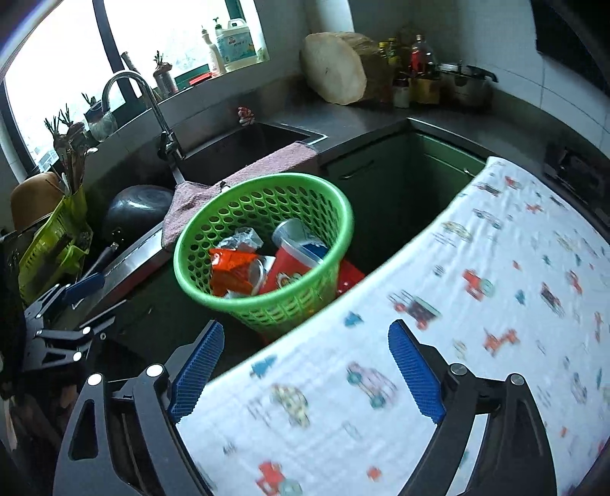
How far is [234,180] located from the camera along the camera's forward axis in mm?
472

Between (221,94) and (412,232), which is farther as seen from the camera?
(412,232)

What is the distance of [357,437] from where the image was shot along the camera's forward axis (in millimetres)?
154

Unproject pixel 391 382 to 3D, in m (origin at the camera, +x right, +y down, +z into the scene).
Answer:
(0.078, 0.109, 0.179)

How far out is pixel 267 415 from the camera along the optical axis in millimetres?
180

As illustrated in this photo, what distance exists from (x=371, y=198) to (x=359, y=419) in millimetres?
631

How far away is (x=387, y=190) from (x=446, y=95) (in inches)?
19.67

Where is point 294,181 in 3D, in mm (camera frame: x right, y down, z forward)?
(-17, -138, 396)

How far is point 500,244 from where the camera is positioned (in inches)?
9.30

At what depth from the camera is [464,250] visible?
24.6 centimetres

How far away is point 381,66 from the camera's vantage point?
1.660ft

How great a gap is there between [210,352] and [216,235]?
355 millimetres

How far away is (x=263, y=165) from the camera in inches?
19.24

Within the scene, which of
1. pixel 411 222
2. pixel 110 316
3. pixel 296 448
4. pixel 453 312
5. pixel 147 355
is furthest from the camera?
pixel 411 222

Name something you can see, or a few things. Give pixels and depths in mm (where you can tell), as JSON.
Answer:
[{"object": "printed cloth", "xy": [458, 305], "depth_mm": 207}, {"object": "green rack", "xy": [53, 244]}, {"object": "green perforated basket", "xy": [244, 198], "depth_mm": 421}, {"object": "red paper cup", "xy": [289, 271], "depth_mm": 313}, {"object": "orange snack packet", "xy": [232, 267], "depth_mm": 323}]

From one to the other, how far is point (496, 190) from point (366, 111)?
1.689ft

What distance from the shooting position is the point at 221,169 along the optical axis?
2.507 feet

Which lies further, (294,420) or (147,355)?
(147,355)
